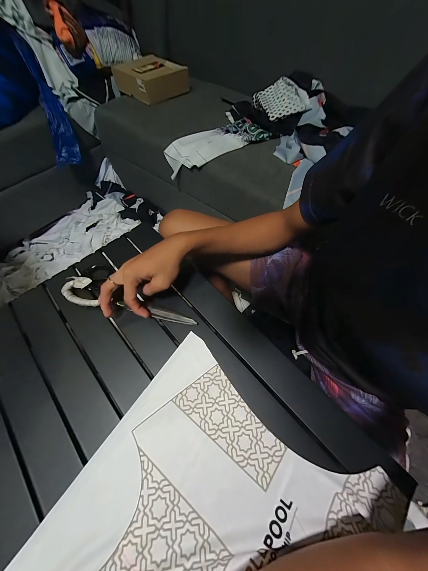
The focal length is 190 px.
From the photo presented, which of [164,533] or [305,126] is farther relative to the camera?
[305,126]

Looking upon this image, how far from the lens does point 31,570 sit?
199 mm

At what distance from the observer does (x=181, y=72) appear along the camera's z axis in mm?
730

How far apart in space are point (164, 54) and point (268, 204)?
3.520 feet

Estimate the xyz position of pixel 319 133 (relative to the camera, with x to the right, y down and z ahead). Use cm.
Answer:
(32.0, -46.2, 57.8)

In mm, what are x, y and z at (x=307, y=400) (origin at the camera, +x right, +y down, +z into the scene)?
(135, 166, 274)

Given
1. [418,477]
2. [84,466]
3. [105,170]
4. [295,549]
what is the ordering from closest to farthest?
[295,549]
[84,466]
[418,477]
[105,170]

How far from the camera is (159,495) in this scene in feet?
0.74

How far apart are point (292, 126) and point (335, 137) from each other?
0.15 m

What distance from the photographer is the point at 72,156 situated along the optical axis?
2.611 ft

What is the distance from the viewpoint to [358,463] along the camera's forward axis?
0.788 feet

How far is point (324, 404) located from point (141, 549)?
0.27m

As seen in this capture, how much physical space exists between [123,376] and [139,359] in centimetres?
3.0

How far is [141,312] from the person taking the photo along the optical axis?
29.7 centimetres

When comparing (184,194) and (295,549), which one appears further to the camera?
(184,194)

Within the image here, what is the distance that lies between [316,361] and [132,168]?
1029mm

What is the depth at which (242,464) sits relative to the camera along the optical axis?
238 mm

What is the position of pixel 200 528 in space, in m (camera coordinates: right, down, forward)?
(-0.016, 0.274, 0.214)

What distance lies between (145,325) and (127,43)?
1.21 meters

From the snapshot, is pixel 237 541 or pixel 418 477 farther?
pixel 418 477

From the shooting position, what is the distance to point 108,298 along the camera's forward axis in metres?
0.29

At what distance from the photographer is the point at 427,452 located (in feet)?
1.92

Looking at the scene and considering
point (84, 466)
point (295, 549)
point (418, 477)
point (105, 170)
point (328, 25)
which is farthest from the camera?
point (105, 170)
